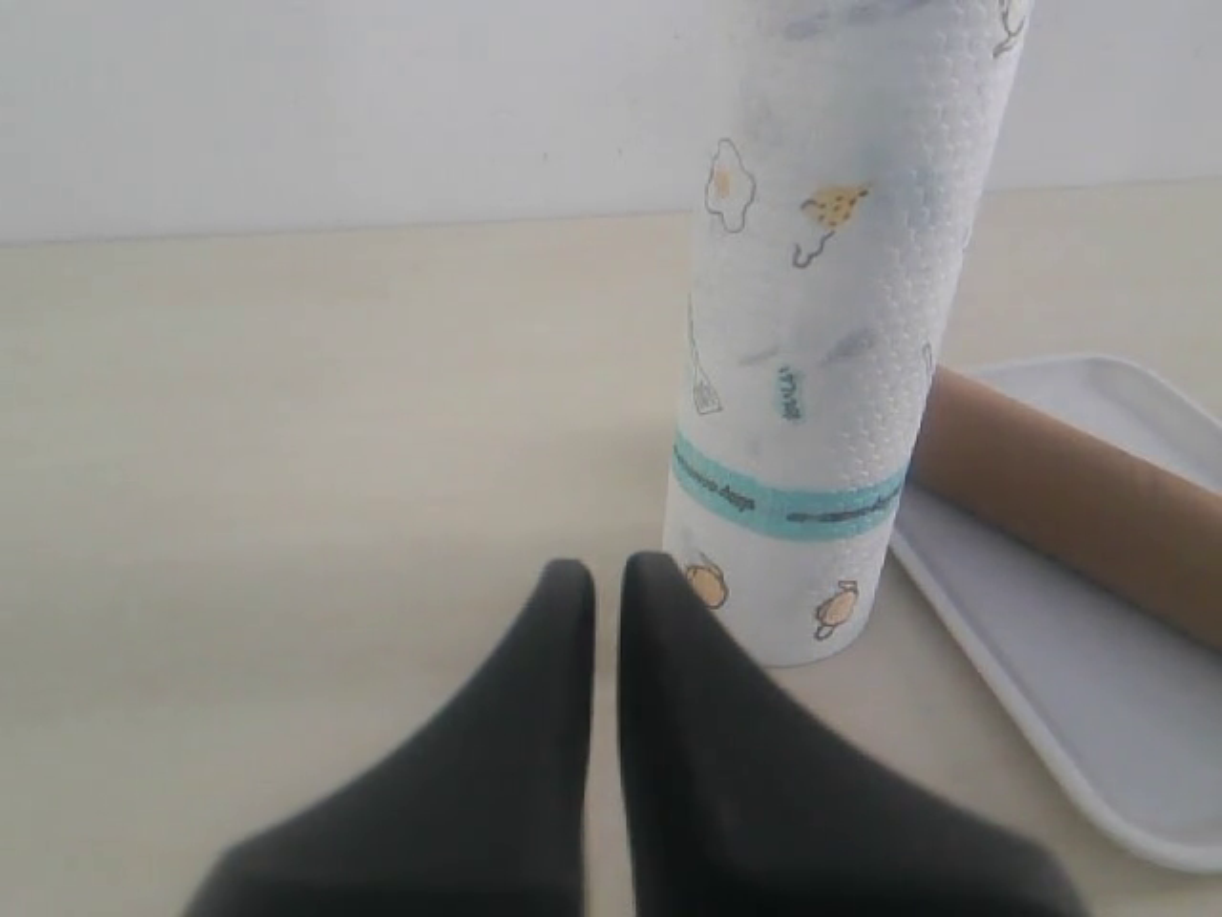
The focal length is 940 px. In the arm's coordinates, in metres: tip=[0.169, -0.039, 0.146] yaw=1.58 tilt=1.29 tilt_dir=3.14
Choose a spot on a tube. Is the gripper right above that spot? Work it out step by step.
Tube: at (1072, 499)
Spot straight below the gripper: below the image
Error right in the image ≈ 0.180 m
Error up in the image ≈ 0.191 m
Image right, in the arm's axes = (cos(yaw), sin(yaw)) = (cos(1.58), sin(1.58)) = (-0.009, 1.000)
Image up, in the arm's axes = (-sin(yaw), cos(yaw)) = (-1.000, -0.009)
Move = error right · image right + error up · image up = 0.180 · (-0.009, 1.000) + 0.191 · (-1.000, -0.009) = (-0.193, 0.178) m
Target = tip + move = (0.169, -0.039) + (-0.193, 0.178) = (-0.024, 0.139) m
Length of the move = √((-0.193)² + 0.178²) = 0.263 m
Lined up (within 0.02 m)? 0.263 ≥ 0.02, so no
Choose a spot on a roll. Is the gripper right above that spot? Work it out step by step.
Roll: at (829, 323)
Spot straight below the gripper: below the image
Error right in the image ≈ 0.062 m
Error up in the image ≈ 0.150 m
Image right, in the arm's axes = (cos(yaw), sin(yaw)) = (cos(1.58), sin(1.58)) = (-0.009, 1.000)
Image up, in the arm's axes = (-sin(yaw), cos(yaw)) = (-1.000, -0.009)
Move = error right · image right + error up · image up = 0.062 · (-0.009, 1.000) + 0.150 · (-1.000, -0.009) = (-0.151, 0.061) m
Target = tip + move = (0.169, -0.039) + (-0.151, 0.061) = (0.018, 0.022) m
Length of the move = √((-0.151)² + 0.061²) = 0.163 m
Lined up (within 0.02 m)? 0.163 ≥ 0.02, so no
